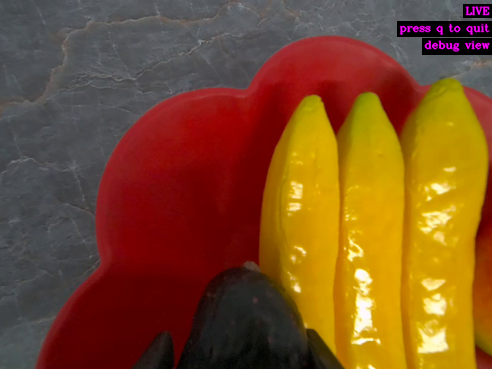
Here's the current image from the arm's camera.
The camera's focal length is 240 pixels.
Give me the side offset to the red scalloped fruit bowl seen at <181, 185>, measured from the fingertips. left by 20 mm
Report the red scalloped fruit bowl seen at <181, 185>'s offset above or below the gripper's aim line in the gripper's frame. up by 49 mm
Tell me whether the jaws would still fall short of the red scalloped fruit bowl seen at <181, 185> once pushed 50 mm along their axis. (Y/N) N
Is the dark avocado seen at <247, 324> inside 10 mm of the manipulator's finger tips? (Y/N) N
